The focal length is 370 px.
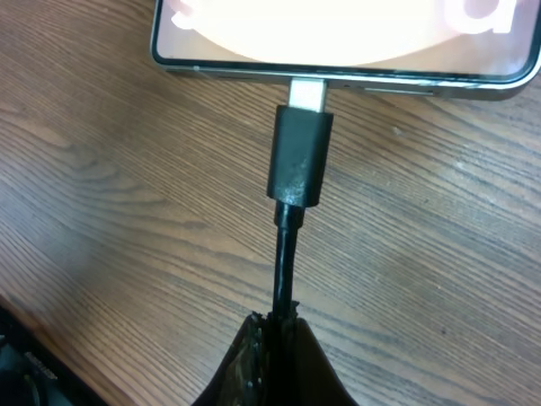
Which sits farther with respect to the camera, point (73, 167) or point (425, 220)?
point (73, 167)

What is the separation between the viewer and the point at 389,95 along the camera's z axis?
26.5 cm

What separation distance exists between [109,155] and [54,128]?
8.7cm

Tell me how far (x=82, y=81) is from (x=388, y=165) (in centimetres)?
32.4

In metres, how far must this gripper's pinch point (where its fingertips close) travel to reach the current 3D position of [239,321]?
0.223

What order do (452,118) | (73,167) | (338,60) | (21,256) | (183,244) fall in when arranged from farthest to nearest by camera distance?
(21,256) → (73,167) → (183,244) → (452,118) → (338,60)

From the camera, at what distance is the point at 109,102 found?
1.220 ft

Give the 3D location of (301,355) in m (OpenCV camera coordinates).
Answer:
(0.006, 0.029, 0.070)

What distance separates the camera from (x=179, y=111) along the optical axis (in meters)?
0.338

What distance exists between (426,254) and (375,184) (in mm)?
61

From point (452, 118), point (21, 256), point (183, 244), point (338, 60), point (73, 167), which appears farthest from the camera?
point (21, 256)

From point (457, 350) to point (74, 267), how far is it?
14.07 inches

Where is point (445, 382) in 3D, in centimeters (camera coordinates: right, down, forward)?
(12.0, 12.3, 24.4)

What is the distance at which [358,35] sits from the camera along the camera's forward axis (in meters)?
0.067

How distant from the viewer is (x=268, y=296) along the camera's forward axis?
29.7 centimetres

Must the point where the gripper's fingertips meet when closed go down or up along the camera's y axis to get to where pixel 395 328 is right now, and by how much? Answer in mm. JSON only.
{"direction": "down", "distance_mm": 56}

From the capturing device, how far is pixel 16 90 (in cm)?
42.9

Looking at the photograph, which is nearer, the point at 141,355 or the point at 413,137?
the point at 413,137

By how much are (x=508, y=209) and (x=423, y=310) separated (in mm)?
89

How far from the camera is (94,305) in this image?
370 mm

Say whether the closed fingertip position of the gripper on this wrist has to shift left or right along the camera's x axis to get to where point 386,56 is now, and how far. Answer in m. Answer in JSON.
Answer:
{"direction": "right", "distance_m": 0.017}

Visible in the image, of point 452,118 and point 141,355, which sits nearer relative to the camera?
point 452,118

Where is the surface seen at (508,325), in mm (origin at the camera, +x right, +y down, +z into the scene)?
(155, 80, 230)

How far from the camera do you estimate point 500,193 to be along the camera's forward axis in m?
0.235

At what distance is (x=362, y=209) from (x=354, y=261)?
0.128ft

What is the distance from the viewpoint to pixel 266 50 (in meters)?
0.076

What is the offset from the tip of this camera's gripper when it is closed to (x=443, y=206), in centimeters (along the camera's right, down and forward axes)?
(11.6, -3.2, 15.3)
